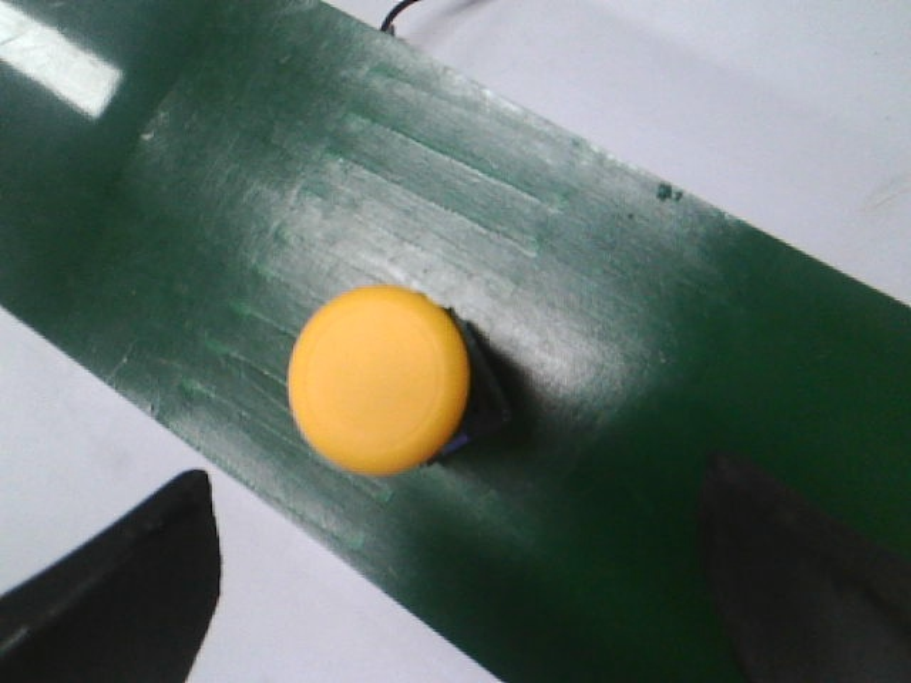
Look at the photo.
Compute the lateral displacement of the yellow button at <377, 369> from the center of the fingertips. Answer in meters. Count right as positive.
-0.018
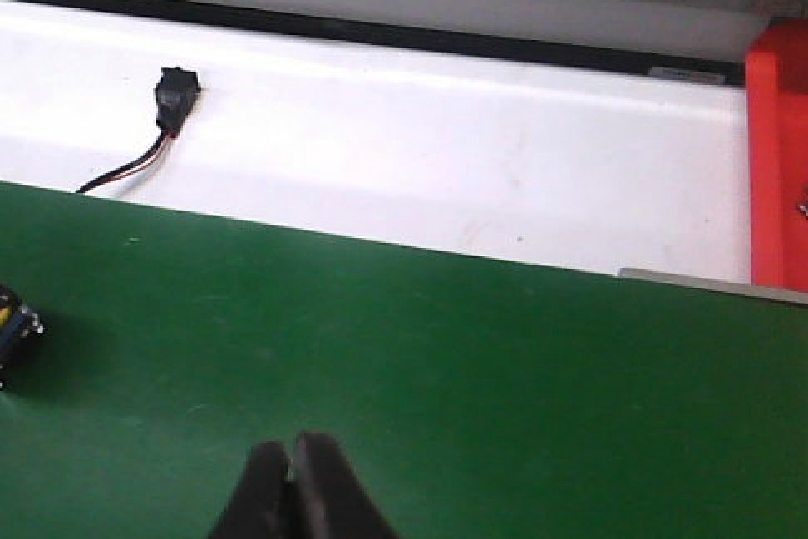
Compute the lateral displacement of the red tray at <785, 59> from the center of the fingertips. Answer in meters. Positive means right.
0.241
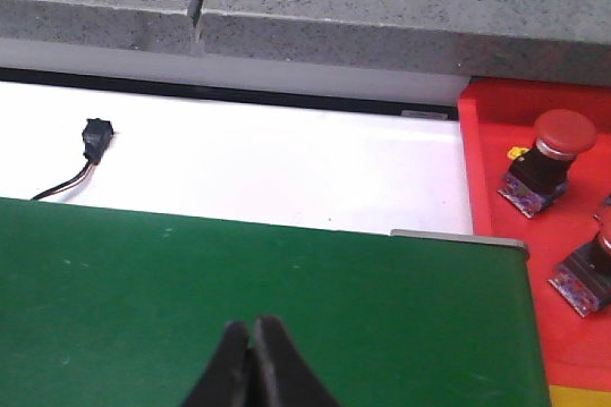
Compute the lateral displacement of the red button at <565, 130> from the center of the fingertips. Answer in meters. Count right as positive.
0.199
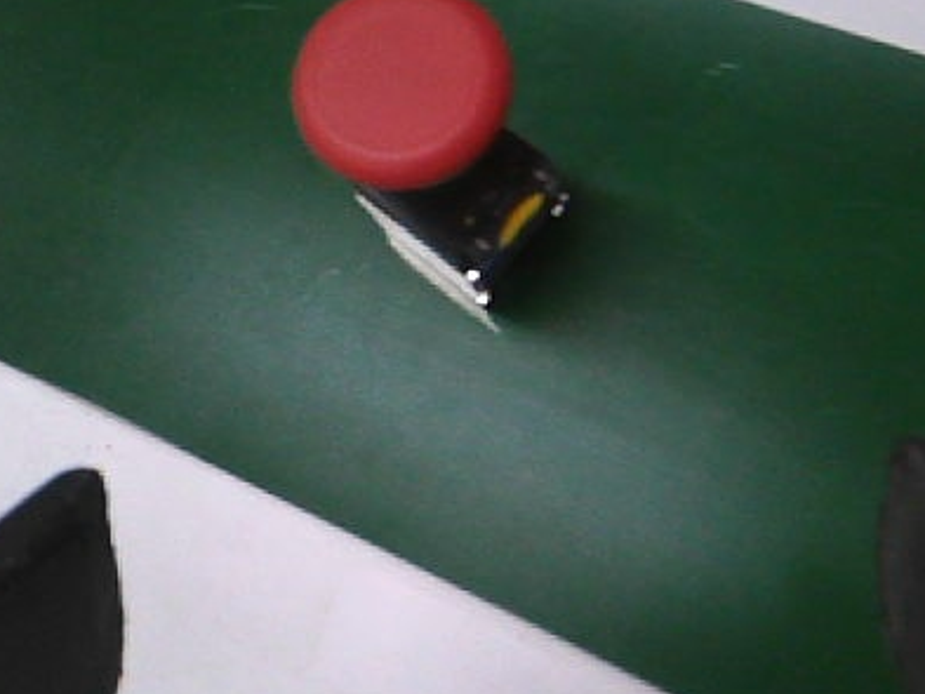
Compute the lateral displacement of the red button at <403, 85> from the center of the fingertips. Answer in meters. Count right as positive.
-0.016
